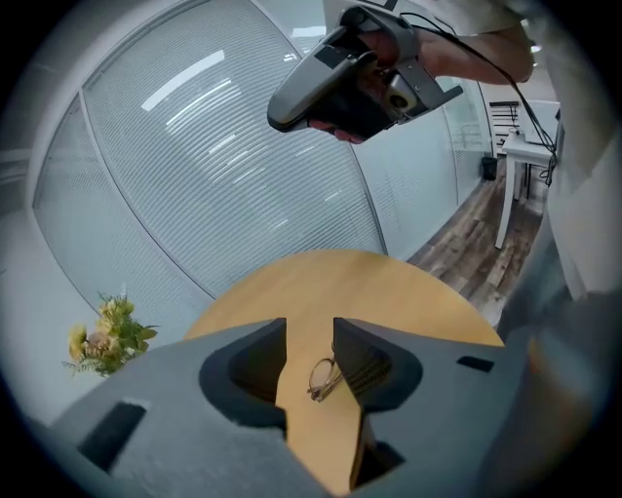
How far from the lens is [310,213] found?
29.86 inches

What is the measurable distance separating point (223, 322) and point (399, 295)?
538 mm

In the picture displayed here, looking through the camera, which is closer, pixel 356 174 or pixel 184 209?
pixel 184 209

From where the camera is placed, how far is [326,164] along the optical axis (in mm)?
674

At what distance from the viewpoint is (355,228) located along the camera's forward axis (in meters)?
0.889

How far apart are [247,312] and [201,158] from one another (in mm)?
659

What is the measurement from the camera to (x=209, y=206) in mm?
581

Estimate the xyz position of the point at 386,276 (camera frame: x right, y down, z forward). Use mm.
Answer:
(163, 60, 295)

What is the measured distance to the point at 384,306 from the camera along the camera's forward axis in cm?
24.7

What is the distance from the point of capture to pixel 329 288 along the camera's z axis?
353mm

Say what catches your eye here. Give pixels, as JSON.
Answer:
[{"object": "glasses", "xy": [322, 378]}]

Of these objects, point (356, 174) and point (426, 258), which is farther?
point (426, 258)

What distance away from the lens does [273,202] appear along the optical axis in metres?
0.673

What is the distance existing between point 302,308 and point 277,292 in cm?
12.7

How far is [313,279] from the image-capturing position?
16.09 inches

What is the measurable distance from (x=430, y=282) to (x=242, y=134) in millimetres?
817

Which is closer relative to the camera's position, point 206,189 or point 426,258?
point 206,189

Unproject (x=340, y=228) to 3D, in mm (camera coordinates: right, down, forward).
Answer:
(176, -122, 855)
